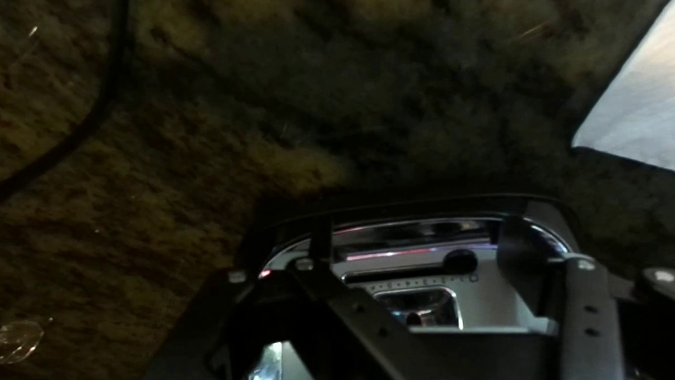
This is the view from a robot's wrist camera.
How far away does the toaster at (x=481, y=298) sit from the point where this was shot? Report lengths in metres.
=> 0.176 metres
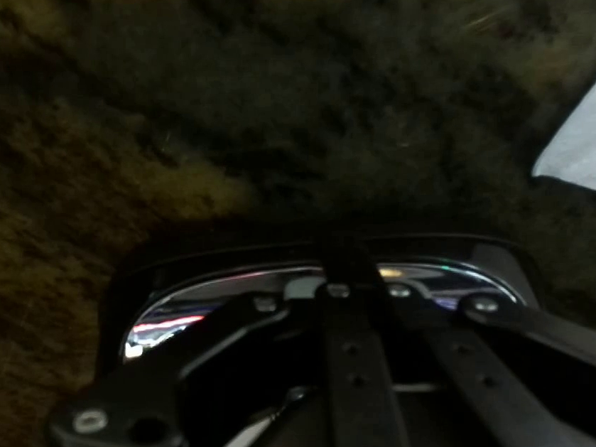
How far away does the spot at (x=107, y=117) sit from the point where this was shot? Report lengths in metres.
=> 0.175 metres
